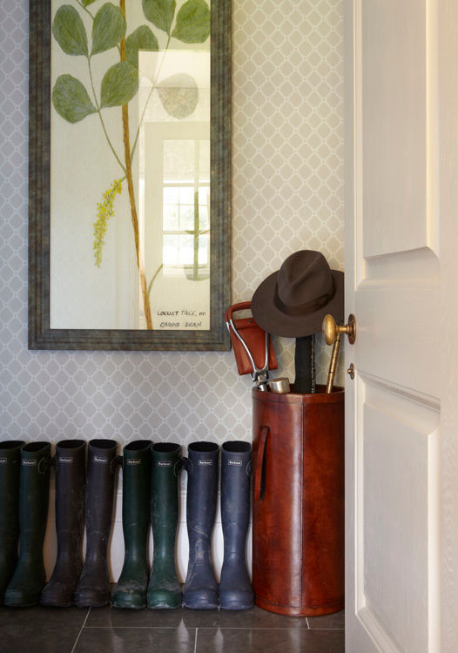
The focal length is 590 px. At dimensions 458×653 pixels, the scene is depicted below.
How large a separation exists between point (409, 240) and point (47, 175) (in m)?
1.85

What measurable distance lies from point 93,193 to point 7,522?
133 centimetres

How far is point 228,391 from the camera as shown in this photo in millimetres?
2424

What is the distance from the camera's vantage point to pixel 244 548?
7.32 ft

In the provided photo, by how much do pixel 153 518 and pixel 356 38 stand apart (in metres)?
1.77

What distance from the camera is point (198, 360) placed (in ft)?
7.95

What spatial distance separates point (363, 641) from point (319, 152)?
1.81 m

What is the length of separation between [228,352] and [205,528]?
692 millimetres

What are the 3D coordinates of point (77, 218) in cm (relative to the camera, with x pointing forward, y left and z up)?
(240, 62, 44)

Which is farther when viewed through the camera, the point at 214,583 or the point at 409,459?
the point at 214,583

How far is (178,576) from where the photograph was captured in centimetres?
229

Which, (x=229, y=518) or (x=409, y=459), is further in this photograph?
(x=229, y=518)

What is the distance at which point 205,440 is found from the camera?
7.95 feet

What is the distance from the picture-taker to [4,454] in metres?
2.24

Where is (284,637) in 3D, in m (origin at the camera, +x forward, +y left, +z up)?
(1.93, -0.18, -1.02)

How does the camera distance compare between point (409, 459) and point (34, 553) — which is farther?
point (34, 553)

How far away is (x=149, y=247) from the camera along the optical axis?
93.9 inches

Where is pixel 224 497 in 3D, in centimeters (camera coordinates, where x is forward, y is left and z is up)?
(224, 2, -65)

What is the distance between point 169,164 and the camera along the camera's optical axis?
93.5 inches

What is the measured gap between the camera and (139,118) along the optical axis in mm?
2371

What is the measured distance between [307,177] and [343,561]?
1.48 m
